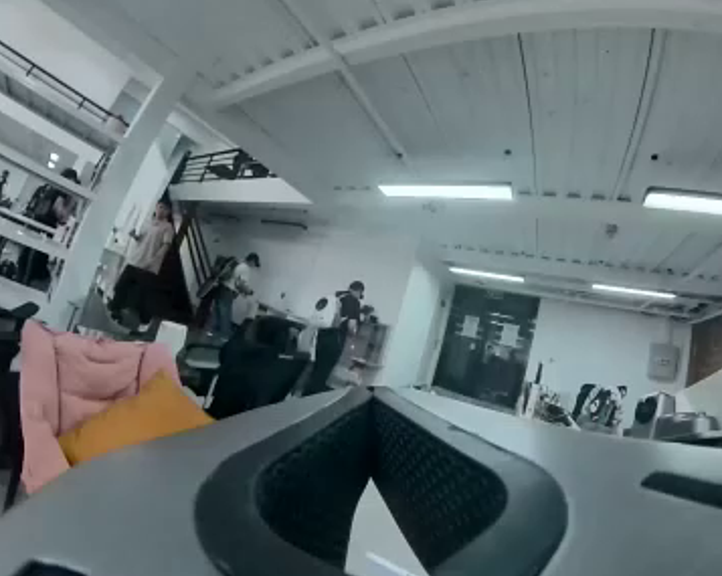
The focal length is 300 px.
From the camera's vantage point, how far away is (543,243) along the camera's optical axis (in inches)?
150.68

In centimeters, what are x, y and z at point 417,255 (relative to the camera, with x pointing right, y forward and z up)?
(87.7, 466.1, 49.1)

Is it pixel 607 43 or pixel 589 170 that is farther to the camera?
pixel 589 170

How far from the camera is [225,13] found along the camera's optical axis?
59.37 inches

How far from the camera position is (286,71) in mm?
1819

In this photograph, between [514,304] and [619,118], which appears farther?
[514,304]

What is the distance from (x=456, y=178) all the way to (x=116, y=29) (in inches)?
136.54

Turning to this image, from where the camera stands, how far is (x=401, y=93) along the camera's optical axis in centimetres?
198.1

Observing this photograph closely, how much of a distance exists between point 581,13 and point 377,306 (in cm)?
422.8

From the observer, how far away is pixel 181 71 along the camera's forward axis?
2.106 m

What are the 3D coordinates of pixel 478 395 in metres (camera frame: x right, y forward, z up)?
(2.228, 5.650, -2.109)

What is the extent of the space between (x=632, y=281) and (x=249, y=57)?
5.582m

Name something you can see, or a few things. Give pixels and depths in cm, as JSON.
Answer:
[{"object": "pillow", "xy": [134, 421], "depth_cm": 90.3}]

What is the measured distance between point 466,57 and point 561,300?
536.1 cm

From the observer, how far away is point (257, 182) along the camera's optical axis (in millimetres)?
5082

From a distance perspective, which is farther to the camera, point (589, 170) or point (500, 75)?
point (589, 170)

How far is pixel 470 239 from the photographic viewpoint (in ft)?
14.776

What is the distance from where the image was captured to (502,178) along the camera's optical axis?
268.3cm
